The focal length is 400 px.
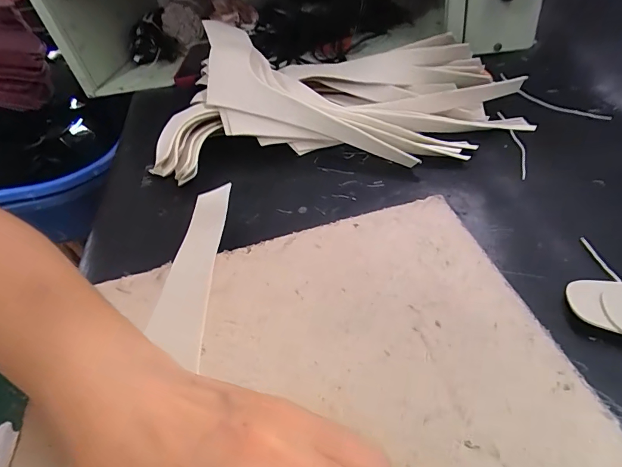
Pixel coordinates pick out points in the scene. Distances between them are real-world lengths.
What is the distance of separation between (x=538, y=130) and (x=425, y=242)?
0.710ft

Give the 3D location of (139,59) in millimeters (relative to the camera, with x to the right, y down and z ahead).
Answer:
(-295, -298, 692)

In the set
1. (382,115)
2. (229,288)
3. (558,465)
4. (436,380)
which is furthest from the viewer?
(382,115)

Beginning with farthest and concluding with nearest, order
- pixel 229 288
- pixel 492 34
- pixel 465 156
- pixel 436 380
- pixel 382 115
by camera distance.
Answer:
pixel 492 34
pixel 382 115
pixel 465 156
pixel 229 288
pixel 436 380

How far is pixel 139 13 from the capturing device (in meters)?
0.750

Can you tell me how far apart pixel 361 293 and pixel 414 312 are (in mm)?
35

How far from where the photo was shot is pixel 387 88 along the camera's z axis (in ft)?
1.532

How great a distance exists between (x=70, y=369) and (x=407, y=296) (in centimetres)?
18.2

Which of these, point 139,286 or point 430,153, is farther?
point 430,153

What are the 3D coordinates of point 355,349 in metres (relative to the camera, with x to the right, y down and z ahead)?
(0.026, 0.066, 0.229)

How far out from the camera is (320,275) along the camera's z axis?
0.894 ft

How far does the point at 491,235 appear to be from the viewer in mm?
306

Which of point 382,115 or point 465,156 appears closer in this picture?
point 465,156

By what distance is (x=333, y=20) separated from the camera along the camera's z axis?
0.609m

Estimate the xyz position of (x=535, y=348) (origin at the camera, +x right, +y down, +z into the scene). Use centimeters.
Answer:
(11.9, 6.1, 21.3)

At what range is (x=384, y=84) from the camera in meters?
0.467

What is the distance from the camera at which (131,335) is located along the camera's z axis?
19.5cm

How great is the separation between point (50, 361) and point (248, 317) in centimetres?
11.2

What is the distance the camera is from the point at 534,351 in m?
0.212

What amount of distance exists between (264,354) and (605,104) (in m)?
0.427

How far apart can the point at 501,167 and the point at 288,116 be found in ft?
0.693

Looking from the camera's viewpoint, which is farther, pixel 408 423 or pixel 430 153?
pixel 430 153

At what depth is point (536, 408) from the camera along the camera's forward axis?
191 mm
